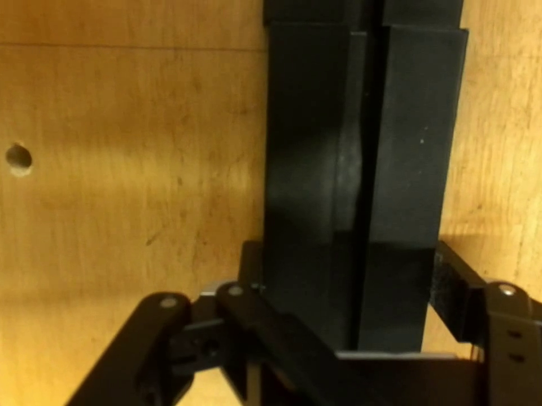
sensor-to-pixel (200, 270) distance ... 169 millimeters
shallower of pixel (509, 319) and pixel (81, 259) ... pixel (509, 319)
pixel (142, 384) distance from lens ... 84 millimeters
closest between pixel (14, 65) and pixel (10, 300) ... pixel (14, 65)
